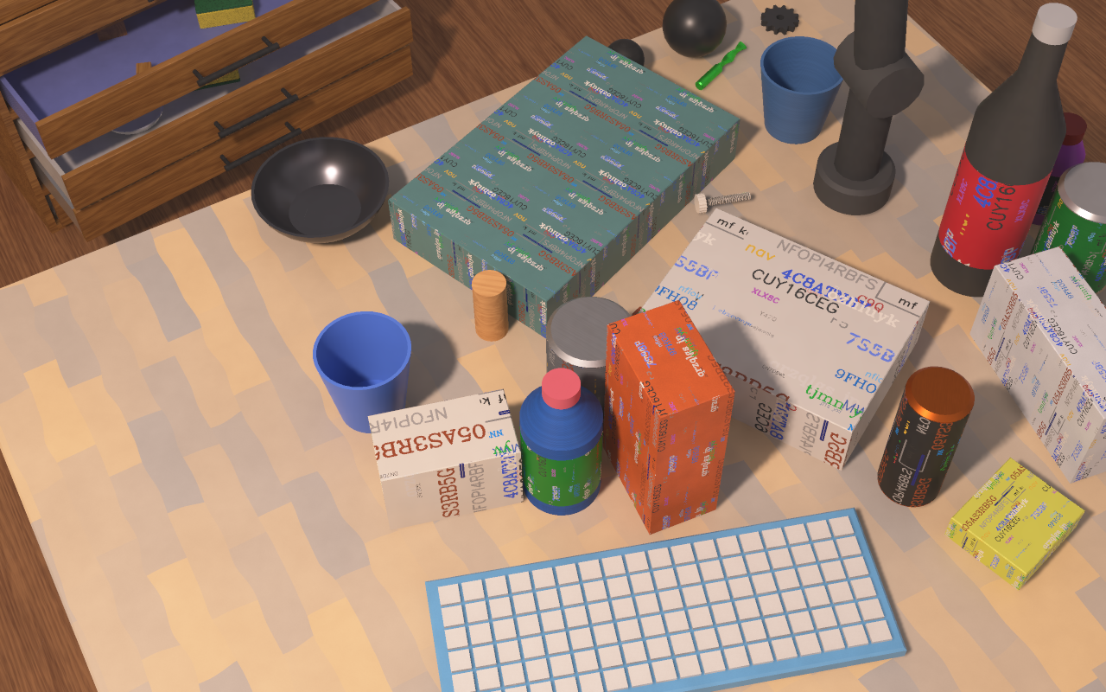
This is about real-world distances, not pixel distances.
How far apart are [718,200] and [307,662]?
1.939ft

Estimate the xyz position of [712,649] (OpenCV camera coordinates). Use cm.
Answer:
(12.3, 23.4, 111.0)

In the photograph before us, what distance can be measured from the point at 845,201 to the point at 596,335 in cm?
34.6

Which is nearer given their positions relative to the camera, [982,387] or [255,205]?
[982,387]

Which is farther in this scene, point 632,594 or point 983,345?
point 983,345

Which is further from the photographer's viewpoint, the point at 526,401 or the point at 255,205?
the point at 255,205

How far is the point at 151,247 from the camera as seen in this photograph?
1.381 m

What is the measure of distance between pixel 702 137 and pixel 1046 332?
380mm

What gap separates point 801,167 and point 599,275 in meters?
0.260

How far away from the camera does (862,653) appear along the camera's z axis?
1.108m

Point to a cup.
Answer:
(364,363)

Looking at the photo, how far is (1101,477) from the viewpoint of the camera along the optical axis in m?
1.218

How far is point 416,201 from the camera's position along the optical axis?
1338 mm

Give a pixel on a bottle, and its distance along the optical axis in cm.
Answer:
(561, 444), 111.9 cm

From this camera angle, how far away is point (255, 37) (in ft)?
7.798

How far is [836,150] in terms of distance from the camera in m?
1.377

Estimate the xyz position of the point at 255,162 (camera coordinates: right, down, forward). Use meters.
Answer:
(-0.552, -0.340, 2.664)

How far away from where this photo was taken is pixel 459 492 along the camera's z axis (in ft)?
3.840

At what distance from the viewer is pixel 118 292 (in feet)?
4.421
